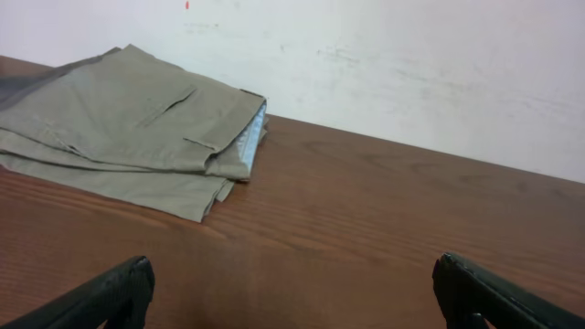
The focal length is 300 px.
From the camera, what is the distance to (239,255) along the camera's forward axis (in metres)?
0.299

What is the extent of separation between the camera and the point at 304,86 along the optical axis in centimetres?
57.5

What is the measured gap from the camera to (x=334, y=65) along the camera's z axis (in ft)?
1.811

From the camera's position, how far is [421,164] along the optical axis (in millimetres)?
576

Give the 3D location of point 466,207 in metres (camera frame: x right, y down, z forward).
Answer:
(0.277, 0.069, 0.476)

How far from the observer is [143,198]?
1.072 ft

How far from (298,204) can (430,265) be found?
0.175 meters

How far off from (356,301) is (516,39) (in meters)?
0.540

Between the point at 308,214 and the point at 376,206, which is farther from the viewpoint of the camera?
the point at 376,206

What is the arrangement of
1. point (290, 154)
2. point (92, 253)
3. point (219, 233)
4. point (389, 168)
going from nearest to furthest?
point (92, 253) < point (219, 233) < point (290, 154) < point (389, 168)

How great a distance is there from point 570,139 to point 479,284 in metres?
0.771

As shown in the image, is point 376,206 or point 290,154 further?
point 290,154

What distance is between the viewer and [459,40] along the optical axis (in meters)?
0.524

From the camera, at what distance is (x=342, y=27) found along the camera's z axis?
0.518 meters

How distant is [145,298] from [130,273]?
0.046 ft

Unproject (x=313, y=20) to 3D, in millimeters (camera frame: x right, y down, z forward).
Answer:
(32, -251, 513)

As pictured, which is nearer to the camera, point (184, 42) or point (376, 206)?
point (376, 206)

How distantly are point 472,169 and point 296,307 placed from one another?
50.9 centimetres

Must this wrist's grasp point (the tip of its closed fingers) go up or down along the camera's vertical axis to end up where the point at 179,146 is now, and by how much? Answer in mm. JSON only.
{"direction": "up", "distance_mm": 57}

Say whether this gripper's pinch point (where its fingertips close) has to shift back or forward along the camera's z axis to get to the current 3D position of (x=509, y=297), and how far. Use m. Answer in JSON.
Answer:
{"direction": "back", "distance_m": 0.028}

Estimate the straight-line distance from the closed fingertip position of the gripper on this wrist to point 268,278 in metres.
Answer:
0.204

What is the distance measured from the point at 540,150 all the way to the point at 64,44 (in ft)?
3.228

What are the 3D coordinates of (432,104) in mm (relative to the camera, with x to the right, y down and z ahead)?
(274, -120, 587)

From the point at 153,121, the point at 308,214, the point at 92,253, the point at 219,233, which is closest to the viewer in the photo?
the point at 92,253

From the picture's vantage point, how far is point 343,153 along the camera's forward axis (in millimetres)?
535

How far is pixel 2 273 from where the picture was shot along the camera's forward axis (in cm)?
23.3

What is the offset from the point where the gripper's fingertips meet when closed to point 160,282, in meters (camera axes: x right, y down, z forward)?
(-0.116, 0.069, 0.161)
